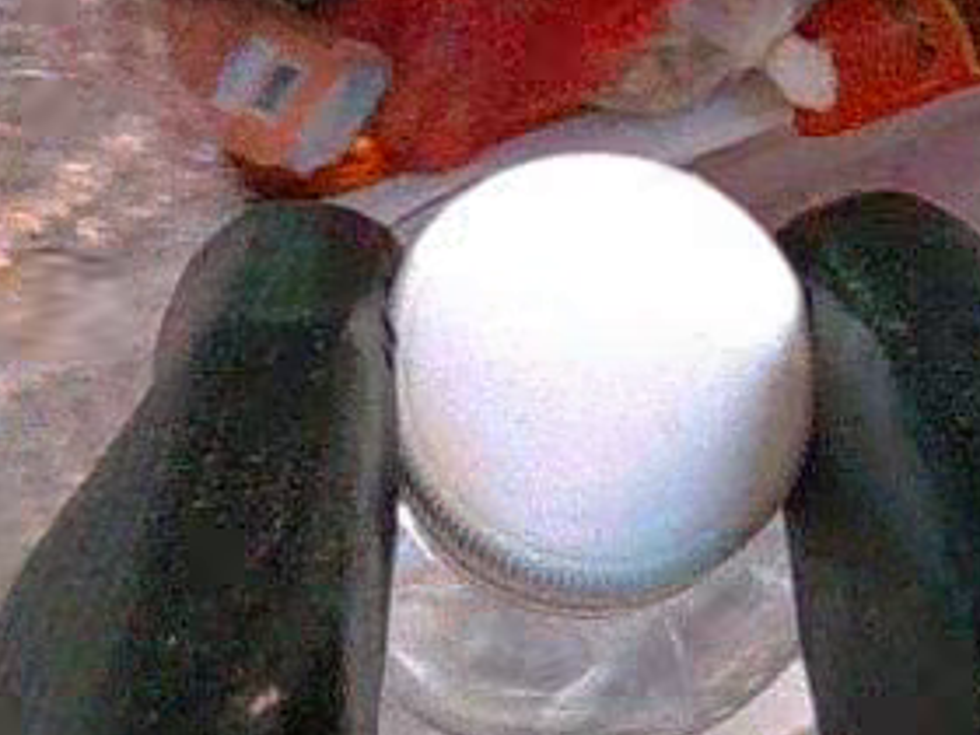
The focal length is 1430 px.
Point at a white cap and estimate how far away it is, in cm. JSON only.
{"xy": [596, 372], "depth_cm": 8.7}
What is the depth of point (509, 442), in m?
0.087
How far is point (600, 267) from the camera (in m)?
0.090
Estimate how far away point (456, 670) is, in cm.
11.2
